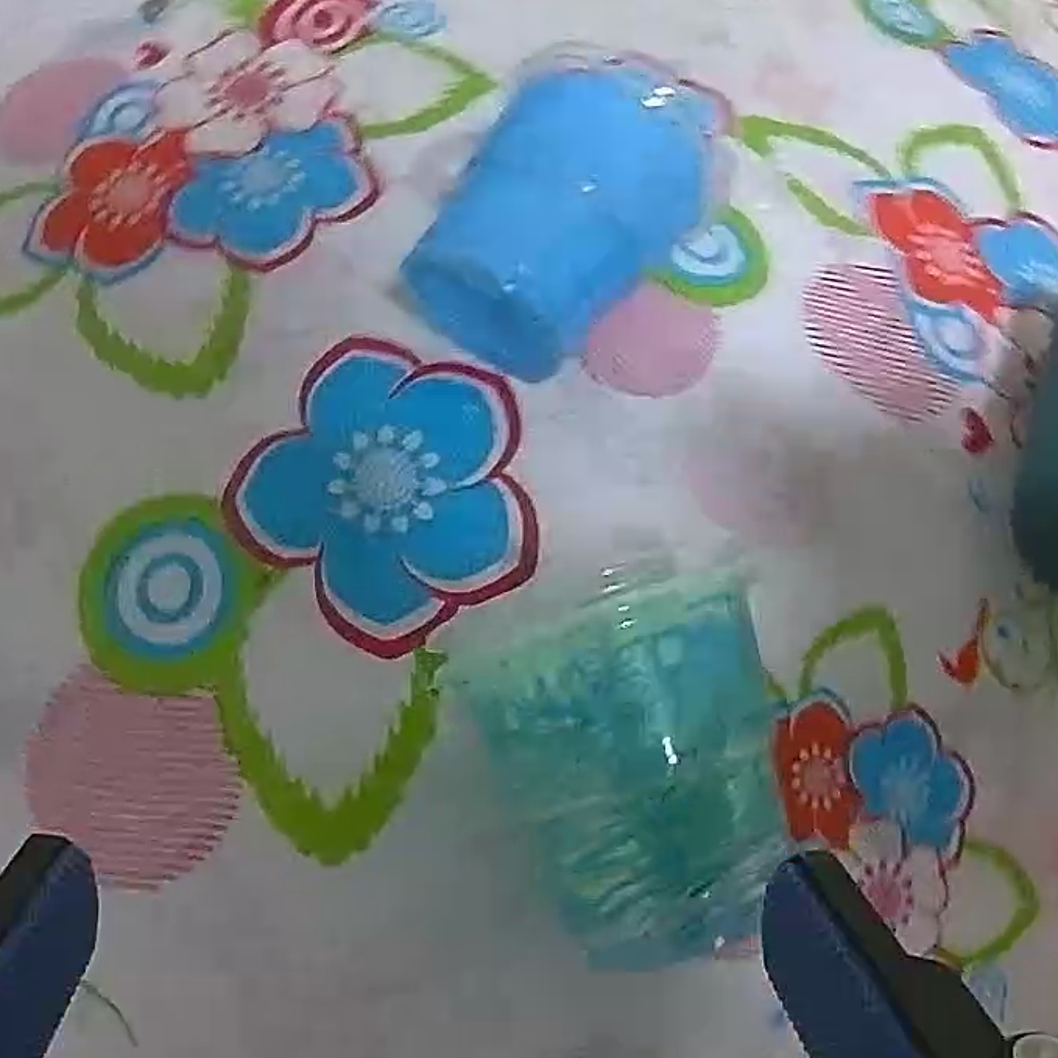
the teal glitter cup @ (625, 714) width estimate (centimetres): 5.6
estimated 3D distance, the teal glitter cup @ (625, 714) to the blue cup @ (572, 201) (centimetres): 13.7
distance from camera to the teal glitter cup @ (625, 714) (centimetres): 17.9
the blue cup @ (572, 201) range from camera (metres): 0.235
